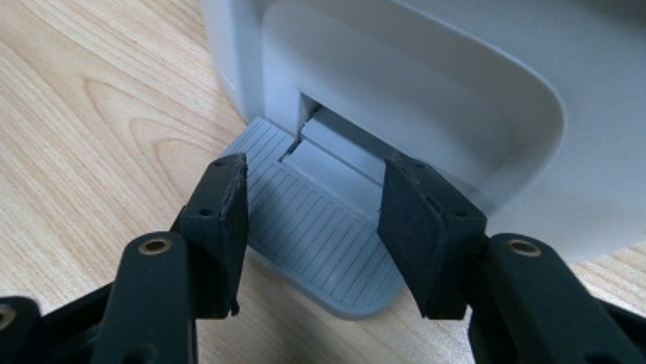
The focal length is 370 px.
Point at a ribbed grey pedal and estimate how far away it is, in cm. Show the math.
Pixel: (313, 237)
Edges: (272, 264), (334, 198)
Size in pixels = sqrt((334 - 272)^2 + (264 - 198)^2) = 91 px
Physical size: about 2.5 cm
Distance = focal length * physical size / size in pixels = 370 * 2.5 / 91 = 10.2 cm
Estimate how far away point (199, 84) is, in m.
0.149
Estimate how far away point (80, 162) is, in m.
0.129
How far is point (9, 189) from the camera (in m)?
0.123
